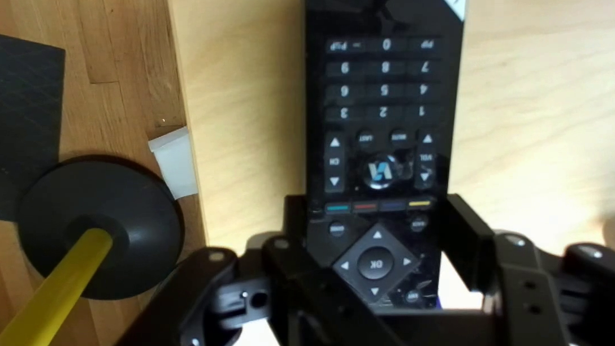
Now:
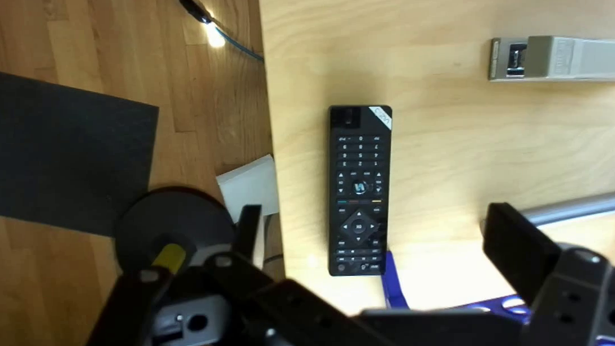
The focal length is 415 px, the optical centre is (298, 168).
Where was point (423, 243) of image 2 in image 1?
hidden
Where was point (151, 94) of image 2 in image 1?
[52, 32]
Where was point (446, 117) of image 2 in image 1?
[573, 0]
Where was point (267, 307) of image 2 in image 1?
on the gripper
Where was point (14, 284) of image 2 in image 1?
out of view
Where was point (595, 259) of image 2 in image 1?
on the gripper
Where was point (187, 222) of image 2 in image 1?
[113, 200]
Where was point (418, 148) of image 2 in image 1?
[507, 70]
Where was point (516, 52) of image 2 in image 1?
out of view
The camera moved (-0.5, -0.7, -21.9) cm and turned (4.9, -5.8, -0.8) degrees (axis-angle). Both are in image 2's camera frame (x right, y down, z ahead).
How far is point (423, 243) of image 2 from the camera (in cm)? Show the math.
In image 1: hidden, so can't triangulate
Estimated depth ≈ 41.5 cm
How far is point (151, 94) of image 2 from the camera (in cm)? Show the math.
In image 1: (52, 32)
Lens distortion: small
Corrected for the turn = (52, 32) rotated by (-4.9, 5.8, 0.8) degrees = (112, 73)
Shift in x = 112 − 151 = -39 px
Pixels from centre = 112 − 298 = -186 px
Depth = (focal length × move right − pixels from centre × move ahead) ÷ shift = (415 × (-0.5) − (-186) × (-21.9)) ÷ (-39) = (-207.5 − 4073.4) ÷ (-39) = -4280.9 ÷ (-39) = 109.8 cm
